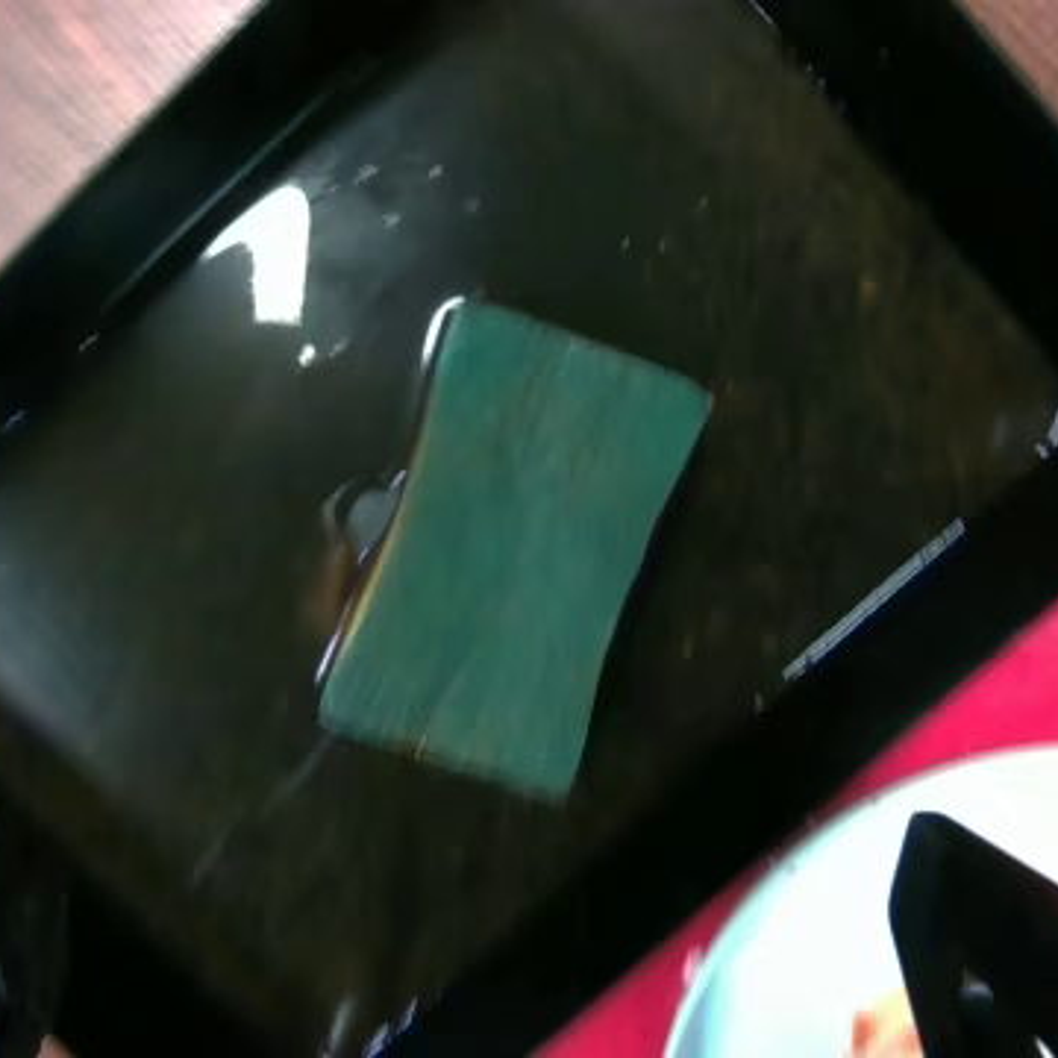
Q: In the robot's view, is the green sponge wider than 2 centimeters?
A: Yes
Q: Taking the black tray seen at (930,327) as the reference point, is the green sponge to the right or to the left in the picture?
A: Left
